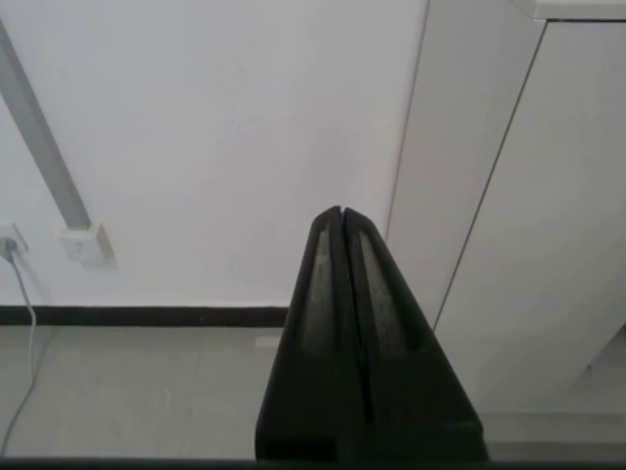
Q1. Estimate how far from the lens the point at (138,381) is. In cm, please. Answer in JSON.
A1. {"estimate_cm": 99.5}

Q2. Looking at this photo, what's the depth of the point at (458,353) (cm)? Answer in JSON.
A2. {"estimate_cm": 64.8}

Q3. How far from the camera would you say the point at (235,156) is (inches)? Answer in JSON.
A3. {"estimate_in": 30.2}

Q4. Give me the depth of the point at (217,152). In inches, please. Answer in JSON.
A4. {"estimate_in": 30.0}

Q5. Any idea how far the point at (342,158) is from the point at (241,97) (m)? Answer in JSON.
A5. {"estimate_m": 0.205}

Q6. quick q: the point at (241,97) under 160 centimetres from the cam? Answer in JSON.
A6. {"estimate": true}

